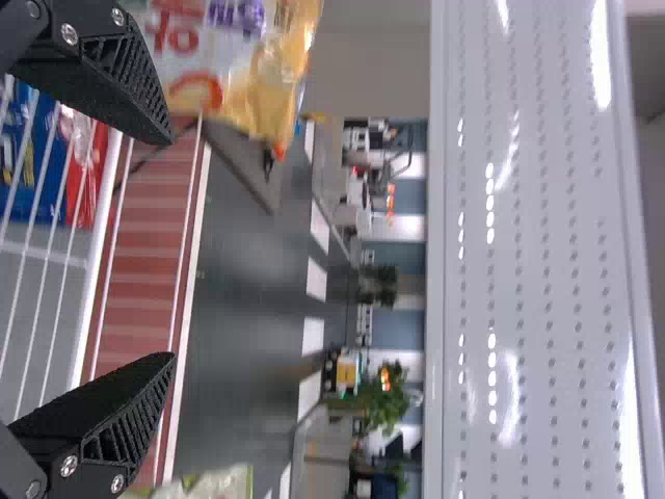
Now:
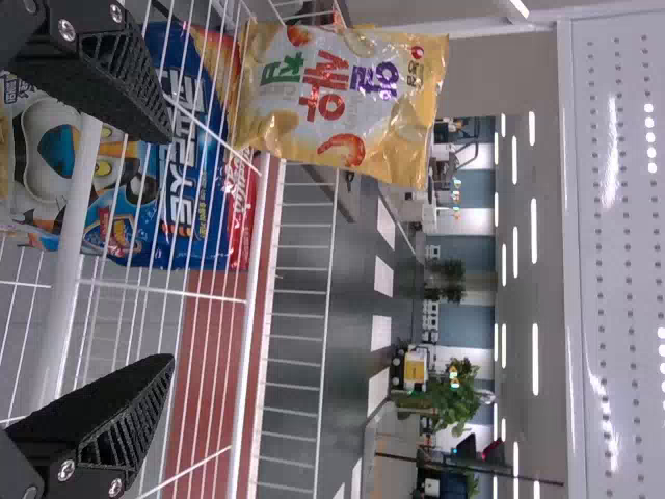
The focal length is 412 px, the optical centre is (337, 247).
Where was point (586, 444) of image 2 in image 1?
[442, 406]
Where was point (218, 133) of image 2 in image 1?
hidden
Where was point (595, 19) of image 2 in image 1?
out of view
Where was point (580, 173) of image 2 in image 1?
[447, 127]
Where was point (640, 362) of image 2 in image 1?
[497, 318]
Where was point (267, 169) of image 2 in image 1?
hidden
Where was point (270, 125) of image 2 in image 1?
hidden
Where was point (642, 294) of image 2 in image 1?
[501, 250]
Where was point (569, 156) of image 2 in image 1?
[438, 110]
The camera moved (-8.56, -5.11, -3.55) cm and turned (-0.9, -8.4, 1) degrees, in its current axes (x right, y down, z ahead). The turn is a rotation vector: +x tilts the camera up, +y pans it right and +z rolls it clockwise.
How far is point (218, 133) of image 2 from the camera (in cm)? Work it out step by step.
In image 1: hidden, so can't triangulate
Estimated depth: about 45.8 cm
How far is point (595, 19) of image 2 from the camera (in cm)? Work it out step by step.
In image 1: out of view, so can't triangulate
Estimated depth: about 44.6 cm
